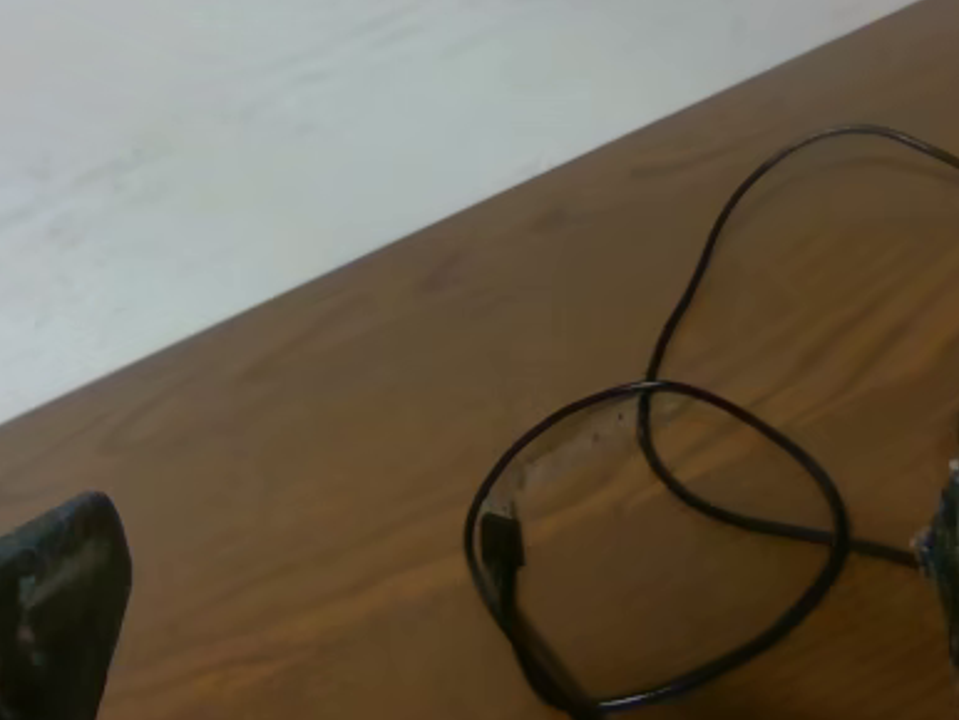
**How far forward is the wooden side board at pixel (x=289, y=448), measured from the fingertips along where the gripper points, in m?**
0.295 metres

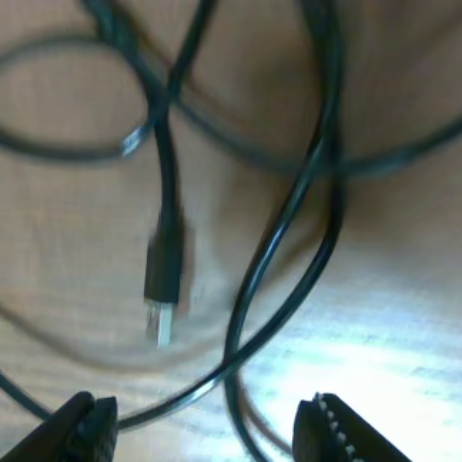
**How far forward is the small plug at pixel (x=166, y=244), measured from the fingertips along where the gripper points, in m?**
0.072 metres

